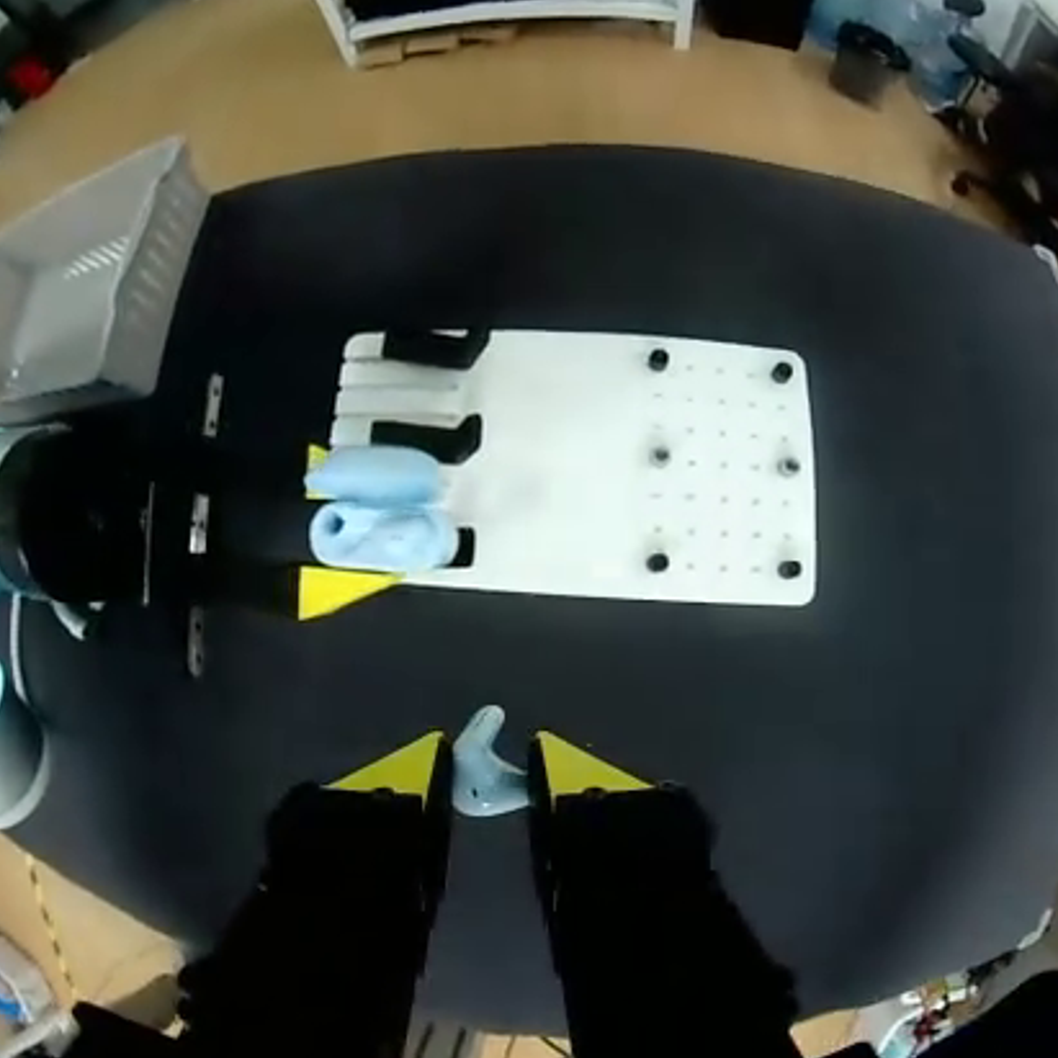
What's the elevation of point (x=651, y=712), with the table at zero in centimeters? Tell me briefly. It's 0.0 cm up.
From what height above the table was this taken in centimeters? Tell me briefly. The camera is at 31.0 cm.
